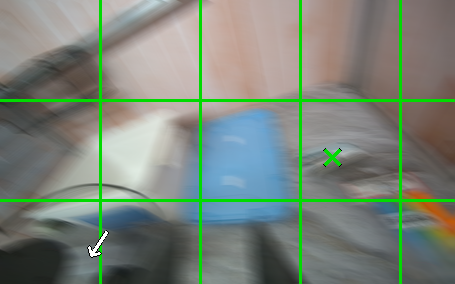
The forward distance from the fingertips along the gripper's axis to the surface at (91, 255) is 15.2 centimeters.
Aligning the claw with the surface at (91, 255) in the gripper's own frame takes 28.3 centimeters to the left and 30.0 centimeters down.
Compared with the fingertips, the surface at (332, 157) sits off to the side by 24.4 centimeters to the right.
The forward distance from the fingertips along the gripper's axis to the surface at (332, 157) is 21.2 centimeters.
